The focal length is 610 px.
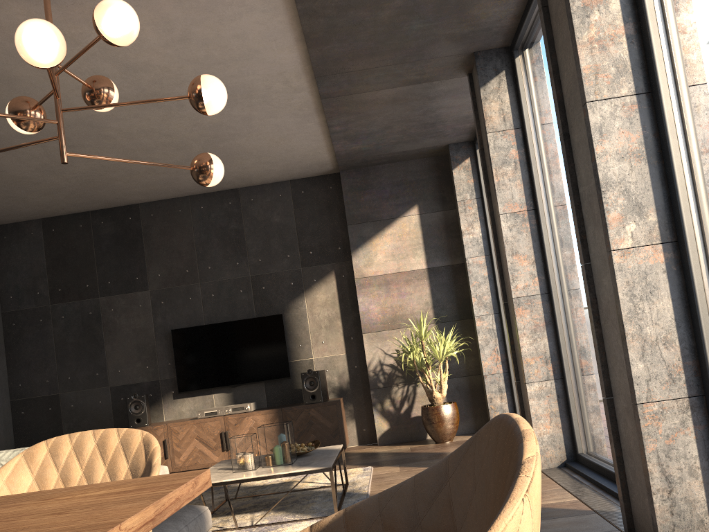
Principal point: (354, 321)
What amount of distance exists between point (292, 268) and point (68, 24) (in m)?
3.65

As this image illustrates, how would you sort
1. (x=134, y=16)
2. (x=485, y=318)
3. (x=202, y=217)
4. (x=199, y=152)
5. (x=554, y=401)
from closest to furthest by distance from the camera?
(x=134, y=16) → (x=554, y=401) → (x=199, y=152) → (x=485, y=318) → (x=202, y=217)

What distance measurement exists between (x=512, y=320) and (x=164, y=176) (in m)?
3.84

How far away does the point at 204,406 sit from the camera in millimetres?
6836

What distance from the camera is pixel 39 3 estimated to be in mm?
3301

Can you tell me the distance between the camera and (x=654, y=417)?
2.34m

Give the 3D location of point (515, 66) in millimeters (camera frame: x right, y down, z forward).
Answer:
(1140, -1812, 4332)

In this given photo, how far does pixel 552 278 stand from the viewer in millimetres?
4228

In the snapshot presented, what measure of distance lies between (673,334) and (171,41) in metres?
3.33

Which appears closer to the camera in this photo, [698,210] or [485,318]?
[698,210]

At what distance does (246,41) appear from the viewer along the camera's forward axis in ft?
13.0

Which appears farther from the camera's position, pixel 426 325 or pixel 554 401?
pixel 426 325

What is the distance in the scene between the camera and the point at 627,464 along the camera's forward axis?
8.60 feet

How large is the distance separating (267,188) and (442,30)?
3.31m

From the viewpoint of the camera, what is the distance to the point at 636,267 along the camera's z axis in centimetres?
238

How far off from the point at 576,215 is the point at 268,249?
4615 mm

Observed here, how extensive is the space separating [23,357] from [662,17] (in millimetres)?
6976

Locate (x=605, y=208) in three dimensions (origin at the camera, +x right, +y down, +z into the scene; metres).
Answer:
(0.99, -0.45, 2.40)

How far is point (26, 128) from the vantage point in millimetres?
3175

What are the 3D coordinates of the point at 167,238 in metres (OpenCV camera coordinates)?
(-2.14, -0.95, 6.97)

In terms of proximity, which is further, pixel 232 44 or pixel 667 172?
pixel 232 44

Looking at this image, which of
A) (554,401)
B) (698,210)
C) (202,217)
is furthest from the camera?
(202,217)

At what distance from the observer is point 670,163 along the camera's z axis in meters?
2.35
